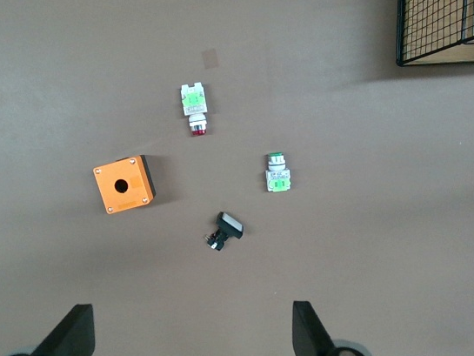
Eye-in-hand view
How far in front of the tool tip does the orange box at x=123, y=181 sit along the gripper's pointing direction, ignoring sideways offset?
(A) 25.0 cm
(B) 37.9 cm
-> (B) 37.9 cm
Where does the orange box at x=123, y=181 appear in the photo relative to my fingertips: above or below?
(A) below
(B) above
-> (B) above
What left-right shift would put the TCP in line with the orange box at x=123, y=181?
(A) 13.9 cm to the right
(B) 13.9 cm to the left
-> (B) 13.9 cm to the left
